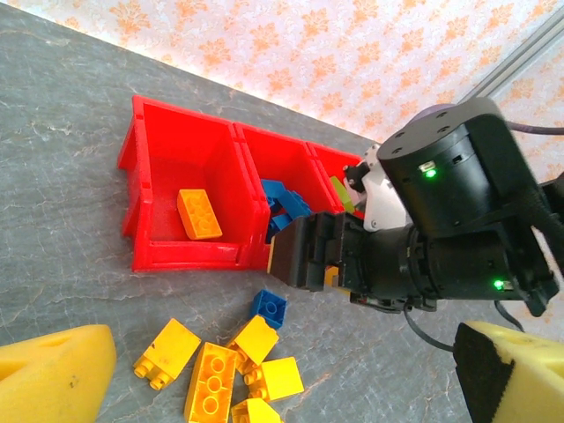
(1) Trimming the image upward from its lower edge, which of the orange plastic lego brick at <200, 224> or the blue brick at <269, 306> is the last to be trimmed off?
Solution: the orange plastic lego brick
(2) With pixel x growing to the right, is the orange plastic lego brick at <200, 224>'s x-coordinate larger or smaller than the gripper's in the camera image?
Solution: smaller
